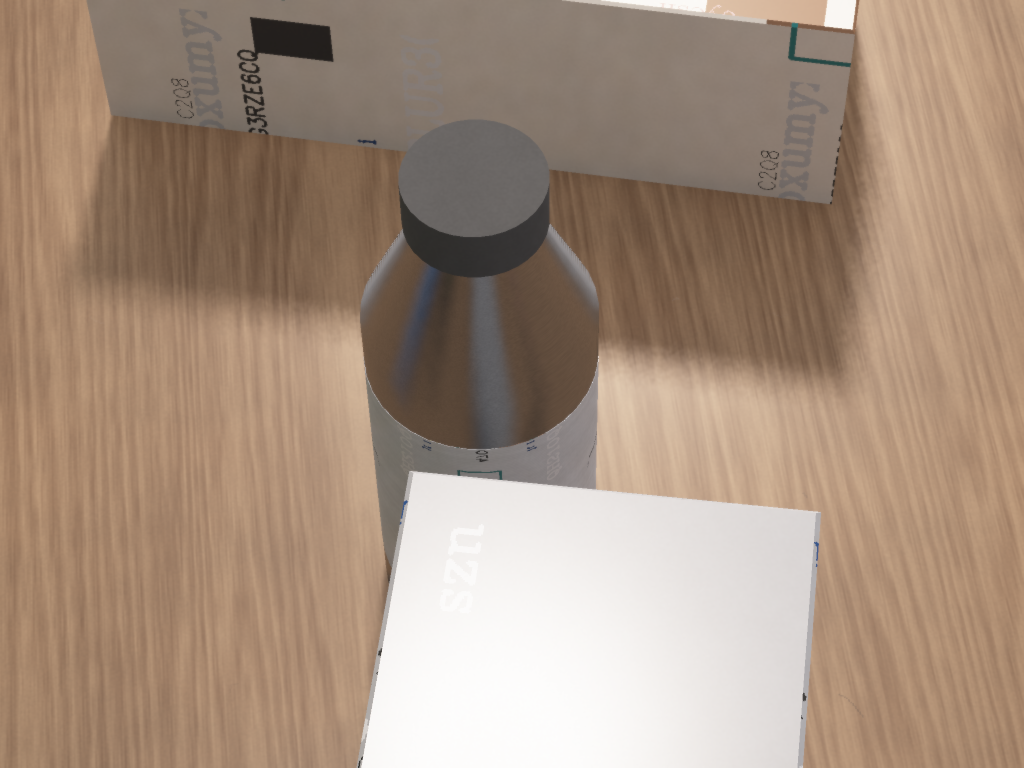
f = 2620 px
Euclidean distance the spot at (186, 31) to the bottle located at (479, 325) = 193 millimeters
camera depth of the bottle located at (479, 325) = 530 millimeters
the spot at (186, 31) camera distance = 687 millimeters
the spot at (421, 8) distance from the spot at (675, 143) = 78 millimeters
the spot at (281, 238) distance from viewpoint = 697 millimeters
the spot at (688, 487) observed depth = 650 millimeters
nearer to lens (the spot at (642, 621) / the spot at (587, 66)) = The spot at (642, 621)
